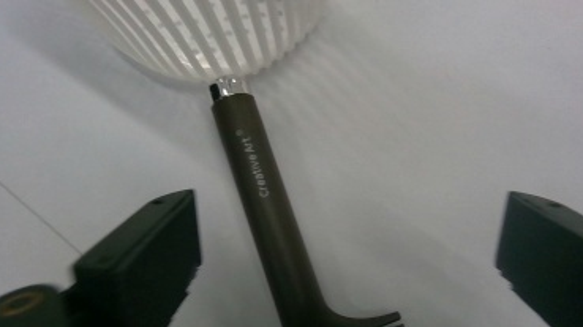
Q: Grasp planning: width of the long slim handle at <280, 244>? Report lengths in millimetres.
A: About 17 mm.
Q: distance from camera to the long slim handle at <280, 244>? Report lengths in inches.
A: About 5.2 in.
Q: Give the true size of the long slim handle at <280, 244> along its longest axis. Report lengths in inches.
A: About 3.6 in.
